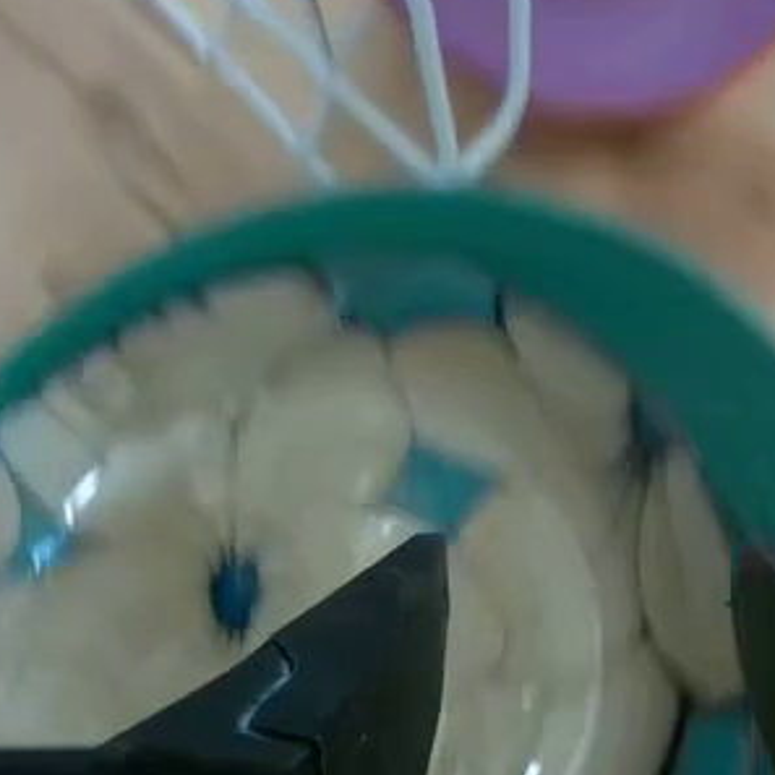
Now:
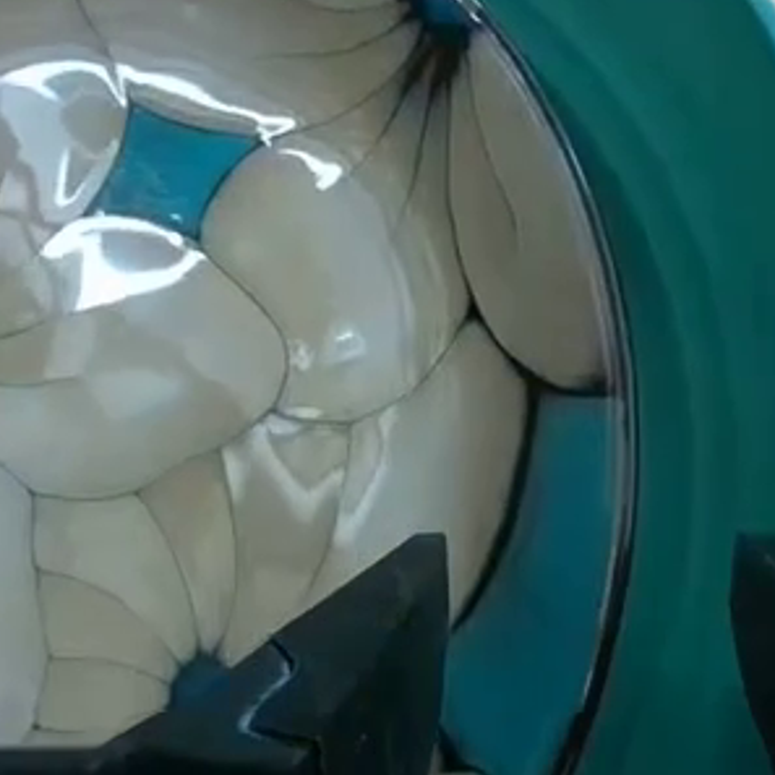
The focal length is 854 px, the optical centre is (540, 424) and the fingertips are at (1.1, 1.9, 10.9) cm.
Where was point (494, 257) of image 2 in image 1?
[667, 602]
